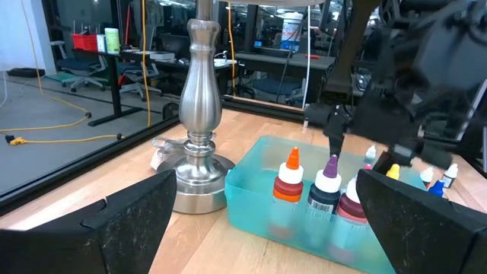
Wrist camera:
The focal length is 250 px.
the purple-tipped bottle horizontal side vs hand: right
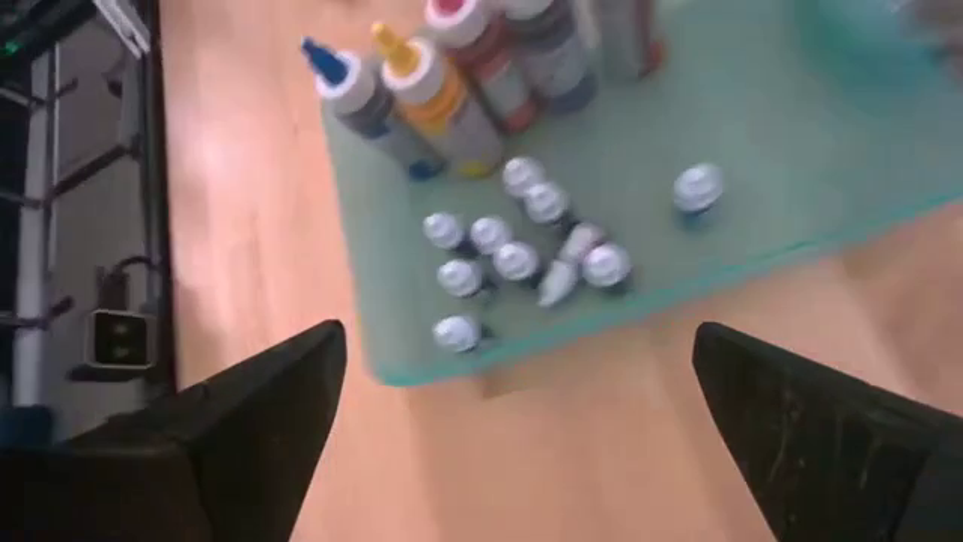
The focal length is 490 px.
the small bottle near (470, 29) horizontal side vs hand: left
